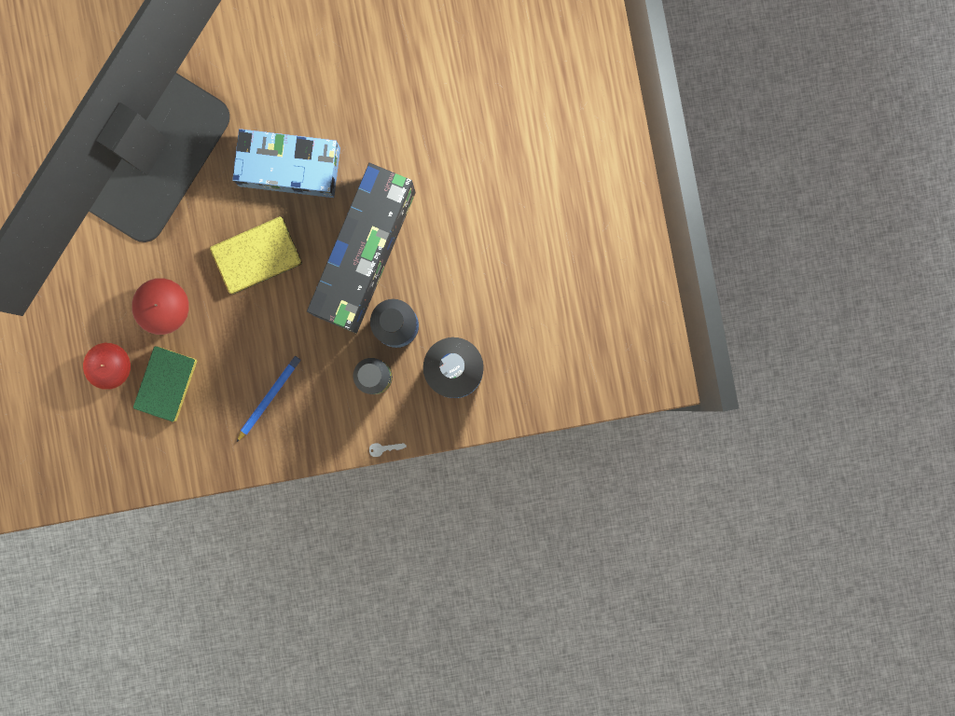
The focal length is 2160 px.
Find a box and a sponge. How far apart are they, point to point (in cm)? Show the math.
Box: pixel (362, 248), depth ≈ 273.4 cm
Sponge: pixel (256, 255), depth ≈ 286.9 cm
Difference across the image ≈ 14.9 cm
Depth difference = 286.9 − 273.4 = 13.5 cm
Straight-line distance = √(difference across the image² + depth difference²) = √(14.9² + 13.5²) = 20.1 cm
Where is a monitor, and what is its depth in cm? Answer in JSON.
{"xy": [119, 130], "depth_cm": 261.8}
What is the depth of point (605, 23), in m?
2.902
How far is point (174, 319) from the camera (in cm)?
283.5
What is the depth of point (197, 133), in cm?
288.9
